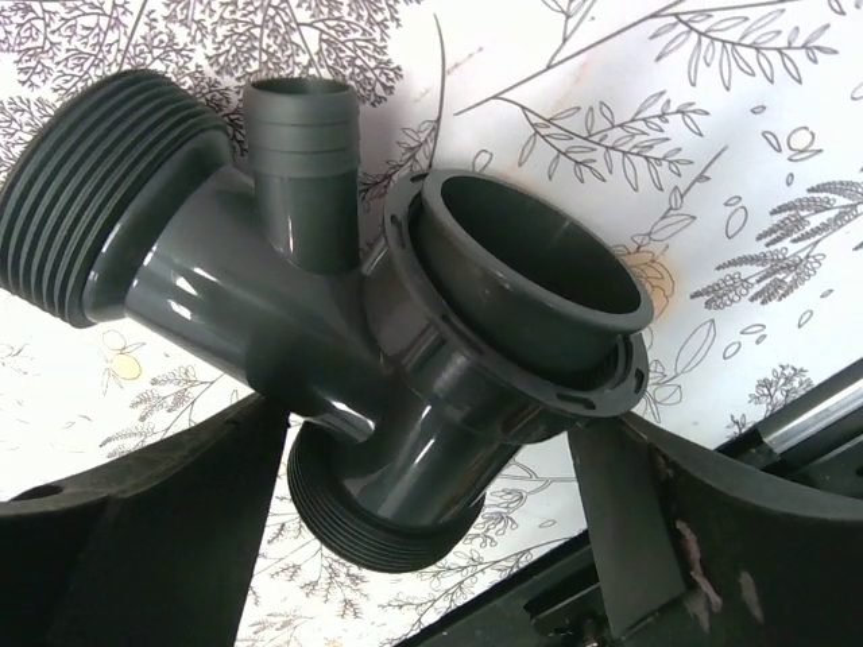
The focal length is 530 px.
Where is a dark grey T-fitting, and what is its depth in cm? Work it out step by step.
Location: (480, 333)
Edge pixels: (85, 91), (525, 443)
Size in pixels = √((525 - 85)² + (443 - 91)²) = 563 px
True size ≈ 10.9 cm
Distance = focal length × true size / size in pixels = 530 × 10.9 / 563 = 10.3 cm
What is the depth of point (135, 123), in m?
0.100
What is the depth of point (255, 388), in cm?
12.7
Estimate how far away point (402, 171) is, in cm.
14.1
